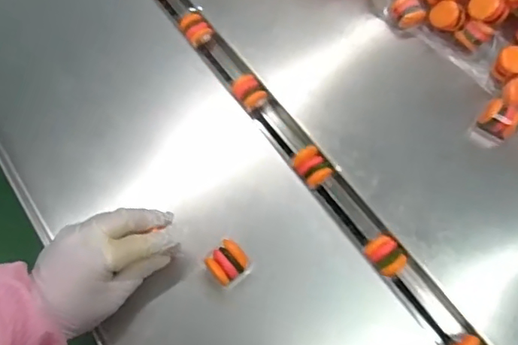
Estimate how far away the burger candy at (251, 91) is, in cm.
53.7
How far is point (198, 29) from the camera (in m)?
0.57
